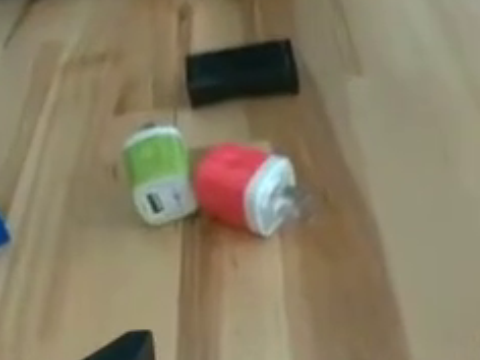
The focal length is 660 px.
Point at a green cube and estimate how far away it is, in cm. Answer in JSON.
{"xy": [153, 175], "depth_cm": 28.5}
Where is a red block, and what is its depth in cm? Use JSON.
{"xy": [243, 188], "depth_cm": 27.4}
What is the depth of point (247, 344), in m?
0.251
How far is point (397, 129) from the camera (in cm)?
33.3
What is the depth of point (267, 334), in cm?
25.3
